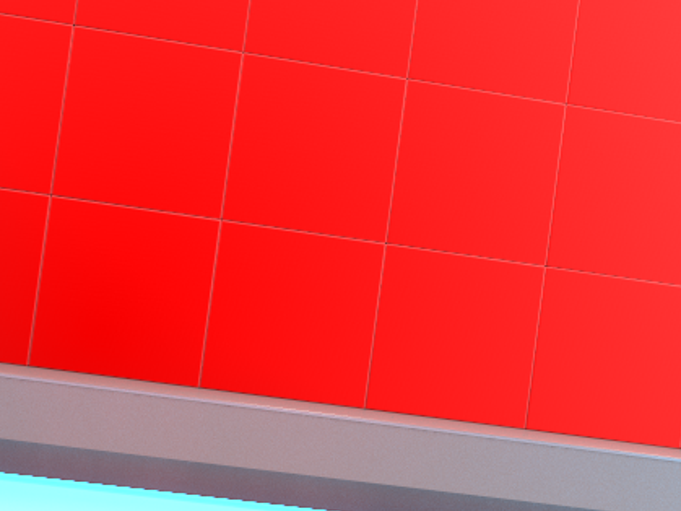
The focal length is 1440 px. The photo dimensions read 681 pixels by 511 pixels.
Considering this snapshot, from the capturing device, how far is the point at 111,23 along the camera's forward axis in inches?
167

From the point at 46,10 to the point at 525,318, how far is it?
1.69m

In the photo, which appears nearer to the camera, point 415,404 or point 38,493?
point 38,493

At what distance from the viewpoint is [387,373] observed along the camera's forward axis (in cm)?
432

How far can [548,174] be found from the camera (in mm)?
4428

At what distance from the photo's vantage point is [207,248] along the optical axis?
13.9 ft

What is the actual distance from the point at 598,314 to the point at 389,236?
69 centimetres

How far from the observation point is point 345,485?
367 cm

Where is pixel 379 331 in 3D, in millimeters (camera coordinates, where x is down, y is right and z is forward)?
(227, 116, 4316)

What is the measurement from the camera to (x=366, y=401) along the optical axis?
4.30 metres

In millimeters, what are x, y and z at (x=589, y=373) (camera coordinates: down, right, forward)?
(361, 760, 4417)

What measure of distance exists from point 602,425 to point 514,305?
461 millimetres

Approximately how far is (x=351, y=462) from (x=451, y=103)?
1.36m

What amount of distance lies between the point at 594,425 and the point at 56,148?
1.82 m

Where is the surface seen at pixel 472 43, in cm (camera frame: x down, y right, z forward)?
(-64, 40, 441)

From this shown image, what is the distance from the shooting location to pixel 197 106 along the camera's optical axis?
4.26 metres

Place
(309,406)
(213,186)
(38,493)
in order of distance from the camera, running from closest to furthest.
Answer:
(38,493)
(309,406)
(213,186)

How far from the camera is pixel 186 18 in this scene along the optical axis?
427 cm

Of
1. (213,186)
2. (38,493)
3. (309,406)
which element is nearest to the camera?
(38,493)

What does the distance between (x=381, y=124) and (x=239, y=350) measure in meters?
0.80

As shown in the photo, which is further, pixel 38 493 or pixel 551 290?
pixel 551 290

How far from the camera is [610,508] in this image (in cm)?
358

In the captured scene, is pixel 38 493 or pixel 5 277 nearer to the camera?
pixel 38 493
